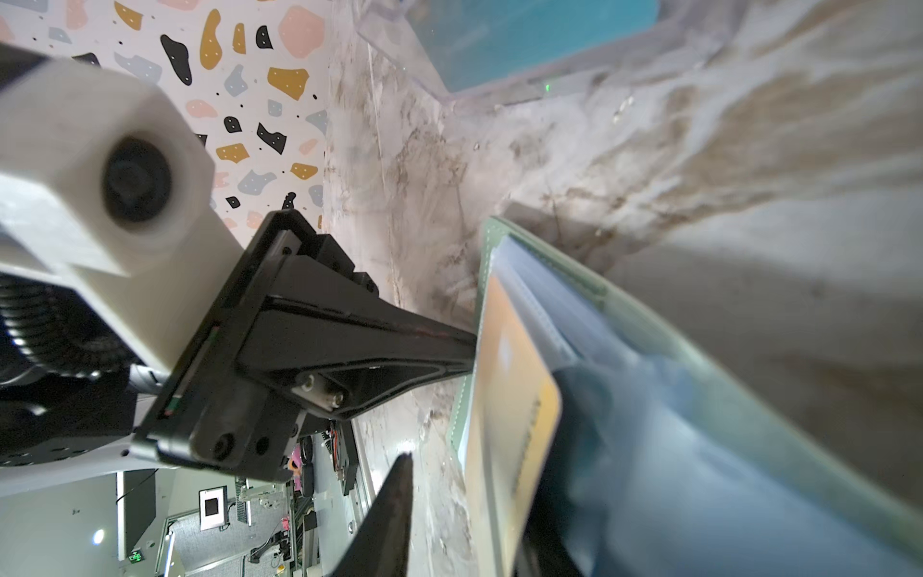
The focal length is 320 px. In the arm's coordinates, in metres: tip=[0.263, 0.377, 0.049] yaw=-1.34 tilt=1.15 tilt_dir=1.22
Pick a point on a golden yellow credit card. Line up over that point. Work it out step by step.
Golden yellow credit card: pixel (498, 459)
Where the gripper would land: (528, 447)
Gap right in the image: about 0.019 m (measured parallel to the ground, though from here the point appears left of the landing spot)
Gap up in the image: about 0.009 m (measured parallel to the ground, though from here the point appears below the landing spot)
Image right, in the arm's axes = (cos(yaw), sin(yaw)) = (cos(-1.34), sin(-1.34)) = (0.229, -0.973)
Image up, in the arm's axes = (-sin(yaw), cos(yaw)) = (0.973, 0.229)
Move = gap right * image right + gap up * image up = 0.019 * (0.229, -0.973) + 0.009 * (0.973, 0.229) = (0.013, -0.016) m
Goal = tip + move = (0.263, 0.377) + (0.013, -0.016) = (0.276, 0.361) m
Length of the move = sqrt(0.013^2 + (-0.016)^2) = 0.021 m
Lined up before the move (within 0.02 m)? 0.021 >= 0.02, so no
